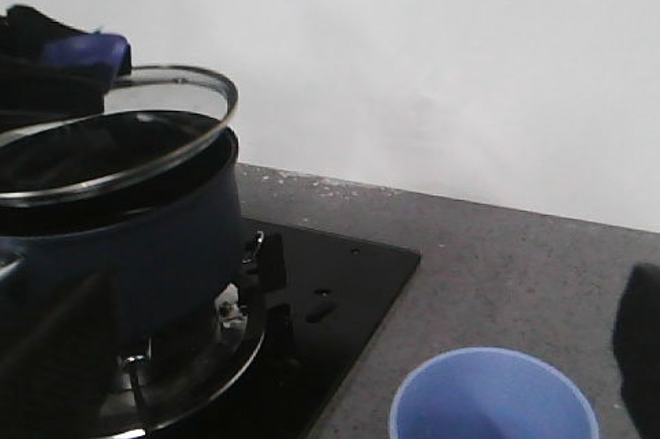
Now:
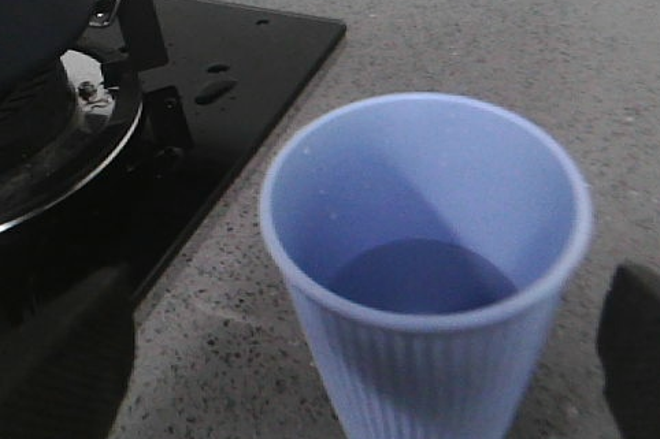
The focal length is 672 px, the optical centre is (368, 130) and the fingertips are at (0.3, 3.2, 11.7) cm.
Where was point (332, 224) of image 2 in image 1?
[427, 438]
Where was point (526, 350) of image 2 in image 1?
out of view
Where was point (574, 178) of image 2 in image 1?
[588, 418]
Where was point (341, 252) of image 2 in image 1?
out of view
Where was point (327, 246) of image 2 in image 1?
out of view
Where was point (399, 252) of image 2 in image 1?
out of view
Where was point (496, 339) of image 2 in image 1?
out of view
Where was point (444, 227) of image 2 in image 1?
out of view
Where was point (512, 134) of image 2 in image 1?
[547, 382]
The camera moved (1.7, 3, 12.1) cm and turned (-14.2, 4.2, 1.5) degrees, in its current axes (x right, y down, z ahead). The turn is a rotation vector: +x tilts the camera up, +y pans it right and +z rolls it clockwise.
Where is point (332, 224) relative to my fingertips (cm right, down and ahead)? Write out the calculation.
In image 1: (427, 438)
Lens distortion: small
With the camera's turn undone = (427, 438) rotated by (14.2, -4.2, -1.5) degrees = (380, 252)
Parallax in x = 380 - 332 = 48 px
Pixels from centre = 380 - 368 = 12 px
Depth = (focal length * move right - pixels from centre * move ahead) / parallax = (672 * 1.7 - 12 * 12.1) / 48 = (1142.4 - 145.2) / 48 = 997.2 / 48 = 20.8 cm
Right of the camera = (x - centre x) * depth / focal length = (332 - 368) * 20.8 / 672 = -1.1 cm
Down from the camera = (y - centre y) * depth / focal length = (224 - 130) * 20.8 / 672 = 2.9 cm
Offset = (right, down, depth) - fingertips = (-1.1, 2.9, 20.8) - (0.3, 3.2, 11.7) = (-1.4, -0.3, 9.1) cm
Between the fingers? no
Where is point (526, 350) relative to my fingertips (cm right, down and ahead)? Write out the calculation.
In image 1: out of view, so can't triangulate
Depth ~ 16.7 cm
Right of the camera = (x - centre x) * depth / focal length = (526 - 368) * 16.7 / 672 = 3.9 cm
Down from the camera = (y - centre y) * depth / focal length = (350 - 130) * 16.7 / 672 = 5.5 cm
Offset = (right, down, depth) - fingertips = (3.9, 5.5, 16.7) - (0.3, 3.2, 11.7) = (3.6, 2.3, 5.0) cm
Between the fingers? no
